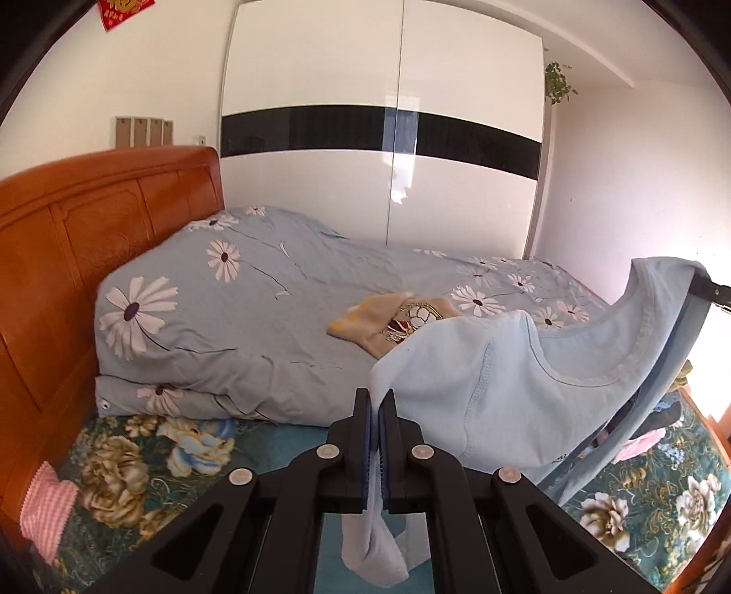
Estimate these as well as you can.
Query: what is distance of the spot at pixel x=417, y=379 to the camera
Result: about 13.0 cm
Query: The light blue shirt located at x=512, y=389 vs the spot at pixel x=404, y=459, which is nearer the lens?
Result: the spot at pixel x=404, y=459
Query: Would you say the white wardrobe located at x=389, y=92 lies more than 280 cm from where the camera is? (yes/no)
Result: no
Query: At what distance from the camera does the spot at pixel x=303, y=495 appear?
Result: about 5.5 cm
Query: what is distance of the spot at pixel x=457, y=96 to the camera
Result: about 123.4 cm
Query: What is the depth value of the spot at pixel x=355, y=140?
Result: about 139.2 cm
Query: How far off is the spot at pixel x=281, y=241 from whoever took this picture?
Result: about 104.3 cm
